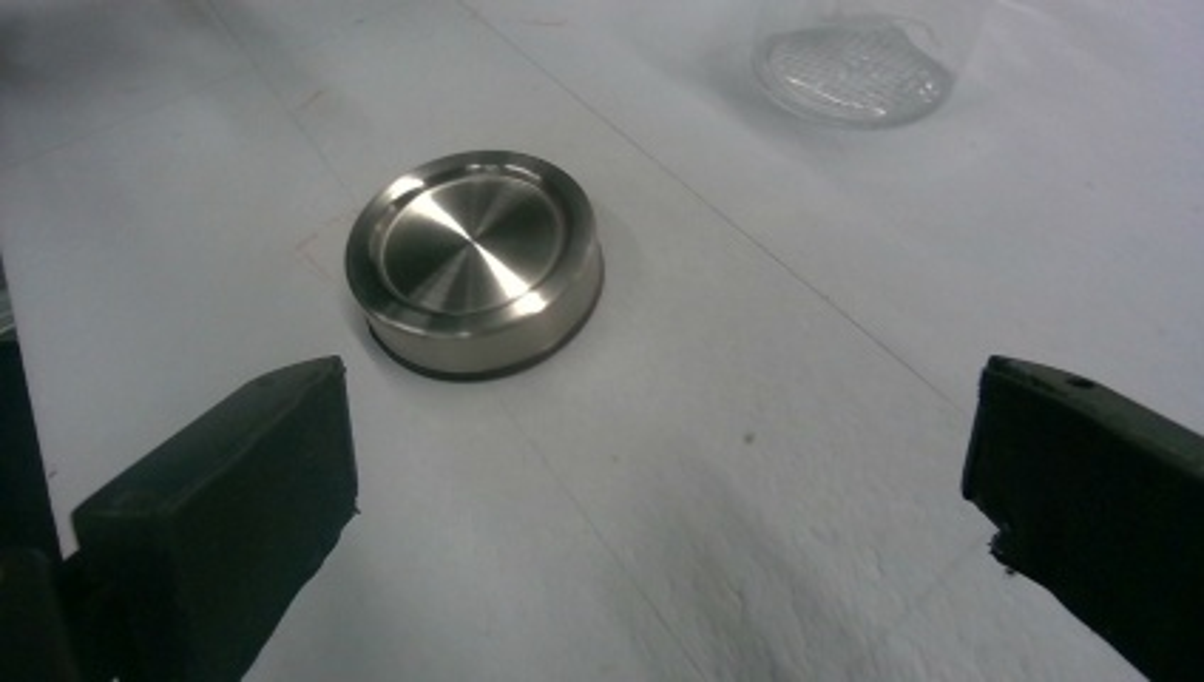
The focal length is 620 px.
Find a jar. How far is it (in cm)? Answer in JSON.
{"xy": [853, 69], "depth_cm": 23.6}
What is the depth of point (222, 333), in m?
0.185
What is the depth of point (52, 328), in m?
0.190
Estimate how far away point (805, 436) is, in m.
0.156
